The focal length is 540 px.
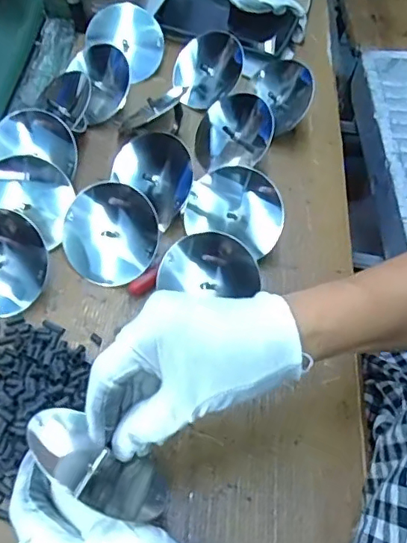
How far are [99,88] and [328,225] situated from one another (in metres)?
0.27

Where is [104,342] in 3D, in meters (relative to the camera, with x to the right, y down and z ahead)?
(-0.077, 0.056, 0.424)

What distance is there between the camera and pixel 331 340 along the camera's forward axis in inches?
12.24

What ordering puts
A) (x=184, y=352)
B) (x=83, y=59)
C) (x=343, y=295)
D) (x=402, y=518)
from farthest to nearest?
1. (x=83, y=59)
2. (x=343, y=295)
3. (x=184, y=352)
4. (x=402, y=518)

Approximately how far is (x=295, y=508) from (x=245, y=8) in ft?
1.73

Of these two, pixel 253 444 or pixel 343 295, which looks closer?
pixel 343 295

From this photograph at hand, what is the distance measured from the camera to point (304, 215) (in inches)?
20.01

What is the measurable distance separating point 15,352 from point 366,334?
0.25 metres

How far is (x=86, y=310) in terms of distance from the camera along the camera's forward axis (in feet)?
1.43

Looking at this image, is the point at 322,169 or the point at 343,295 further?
the point at 322,169

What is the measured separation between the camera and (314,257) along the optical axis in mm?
482

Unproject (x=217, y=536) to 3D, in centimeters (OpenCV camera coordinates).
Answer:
(0.9, 17.1, 35.2)

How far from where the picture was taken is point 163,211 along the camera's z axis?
0.49m

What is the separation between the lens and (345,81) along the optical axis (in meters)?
1.05

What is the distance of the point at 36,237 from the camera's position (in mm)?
443

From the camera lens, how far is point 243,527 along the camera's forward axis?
358mm

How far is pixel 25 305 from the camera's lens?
0.43m

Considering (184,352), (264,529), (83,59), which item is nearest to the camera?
(184,352)

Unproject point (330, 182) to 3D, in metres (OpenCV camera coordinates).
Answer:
(0.126, -0.088, 0.535)

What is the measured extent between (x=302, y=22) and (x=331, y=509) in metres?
0.54

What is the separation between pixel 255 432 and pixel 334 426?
0.201 ft

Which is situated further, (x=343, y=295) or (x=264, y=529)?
(x=264, y=529)

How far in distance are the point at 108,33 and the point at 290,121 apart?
0.23 meters
